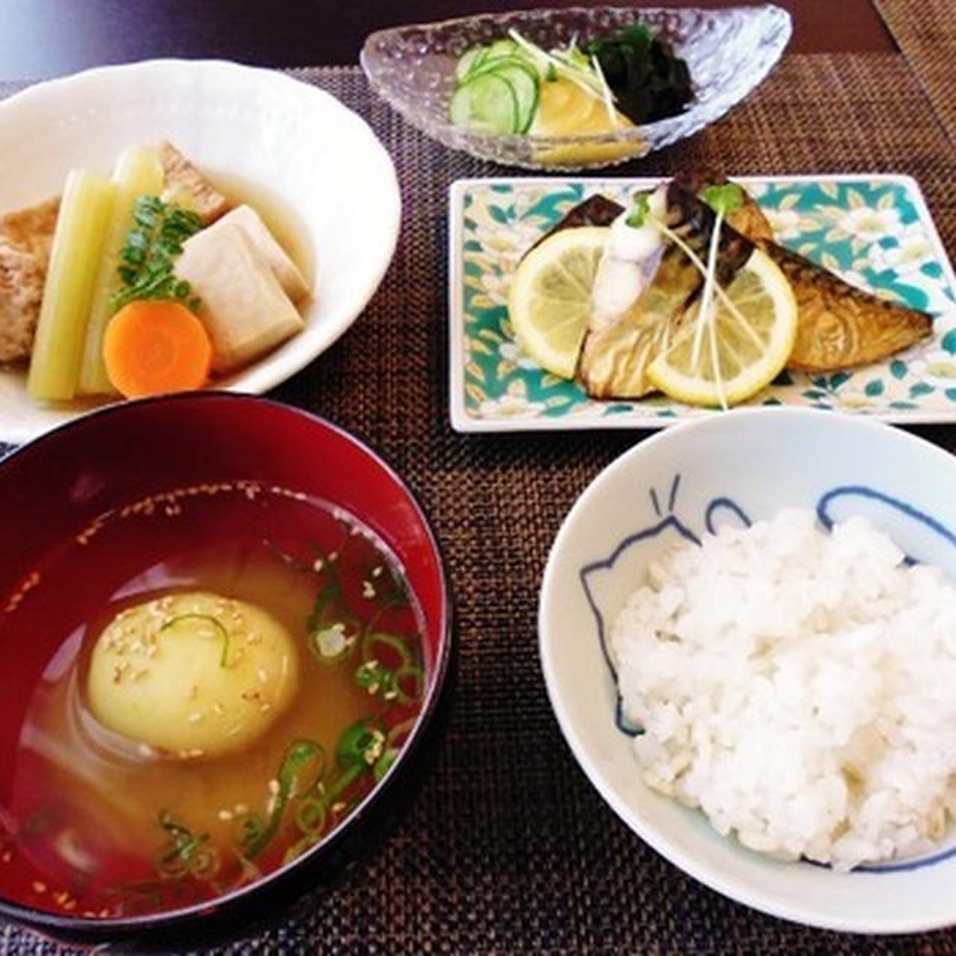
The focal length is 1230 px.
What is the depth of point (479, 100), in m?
0.516
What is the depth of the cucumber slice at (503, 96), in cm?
51.2
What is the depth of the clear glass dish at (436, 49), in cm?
54.6
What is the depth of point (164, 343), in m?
0.406
